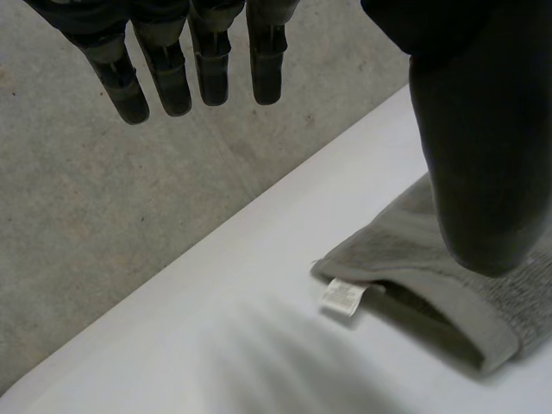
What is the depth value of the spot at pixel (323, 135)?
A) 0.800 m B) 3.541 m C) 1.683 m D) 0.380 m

A) 0.800 m

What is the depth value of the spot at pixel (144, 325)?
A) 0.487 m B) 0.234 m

A) 0.487 m

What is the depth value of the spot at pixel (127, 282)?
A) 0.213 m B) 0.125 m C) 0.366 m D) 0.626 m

D) 0.626 m

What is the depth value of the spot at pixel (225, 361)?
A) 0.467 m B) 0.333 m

B) 0.333 m

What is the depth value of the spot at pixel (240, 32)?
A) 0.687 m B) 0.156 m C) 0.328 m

A) 0.687 m

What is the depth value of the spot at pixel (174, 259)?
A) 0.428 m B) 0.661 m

B) 0.661 m

